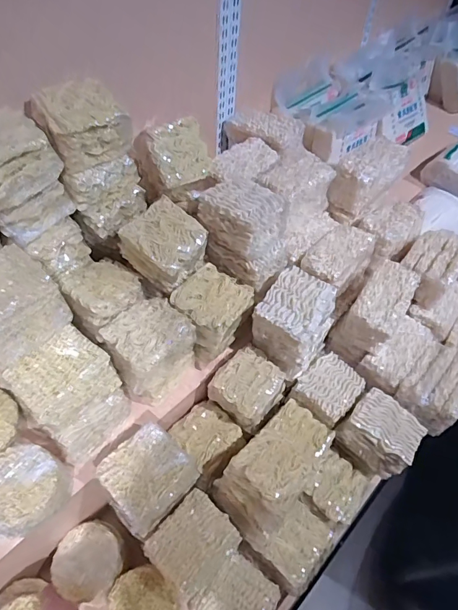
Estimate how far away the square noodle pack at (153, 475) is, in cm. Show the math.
Edges: (113, 509), (179, 445)
True size ≈ 14.4 cm
Size in the image = √((179 - 113)² + (509 - 445)²) = 92 px
Focal length ≈ 410 px
Distance = focal length · true size / size in the image = 410 · 14.4 / 92 = 64.2 cm
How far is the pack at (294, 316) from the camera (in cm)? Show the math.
Edges: (327, 283), (269, 360)
True size ≈ 18.2 cm
Size in the image = √((327 - 269)² + (360 - 283)²) = 96 px
Distance = focal length · true size / size in the image = 410 · 18.2 / 96 = 77.7 cm
